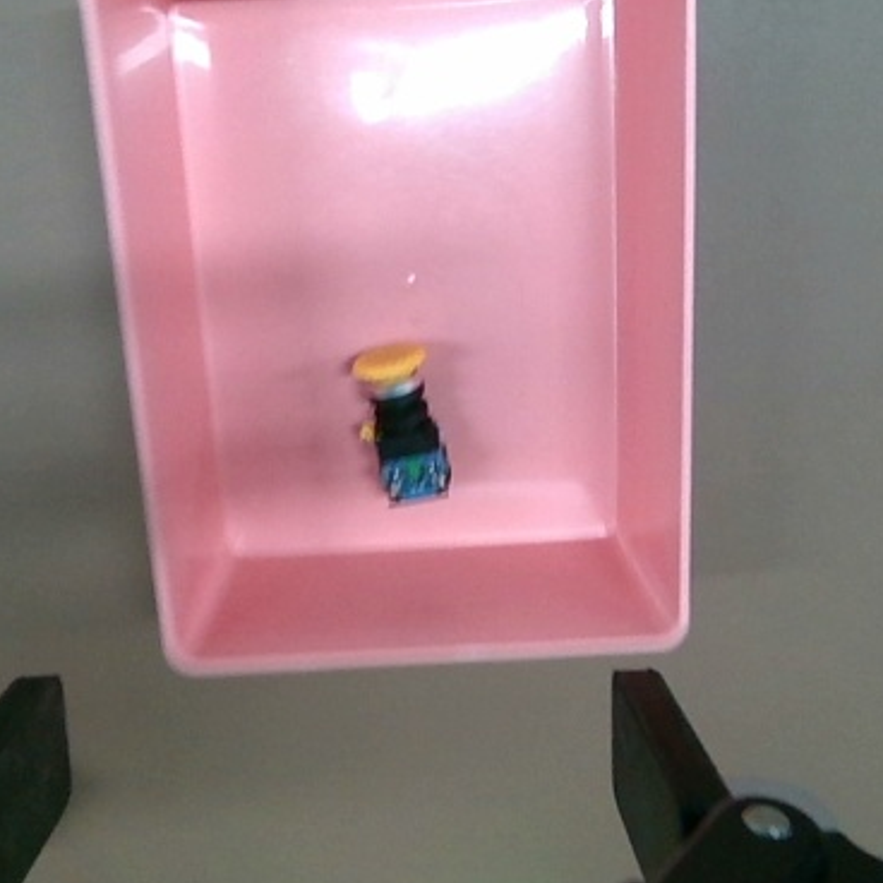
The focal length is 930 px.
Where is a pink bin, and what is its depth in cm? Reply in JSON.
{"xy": [382, 128], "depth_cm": 46.6}
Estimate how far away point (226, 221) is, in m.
0.480
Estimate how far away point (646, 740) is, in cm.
12.6
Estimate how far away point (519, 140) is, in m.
0.467
